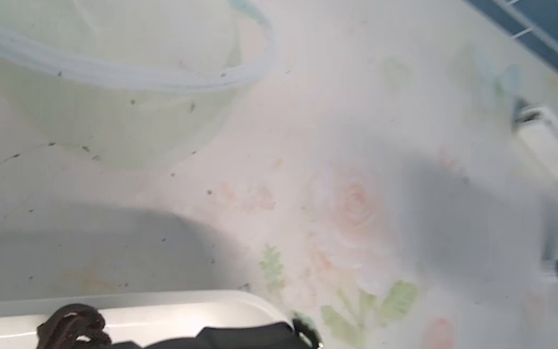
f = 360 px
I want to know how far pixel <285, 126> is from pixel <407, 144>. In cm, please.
About 15.6 centimetres

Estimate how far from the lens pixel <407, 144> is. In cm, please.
About 42.0 centimetres

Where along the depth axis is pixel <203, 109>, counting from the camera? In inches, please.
About 10.8 inches

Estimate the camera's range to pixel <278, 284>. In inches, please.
About 11.1 inches

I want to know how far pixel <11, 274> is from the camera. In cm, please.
About 16.9 centimetres

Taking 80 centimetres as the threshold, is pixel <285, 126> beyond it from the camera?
No

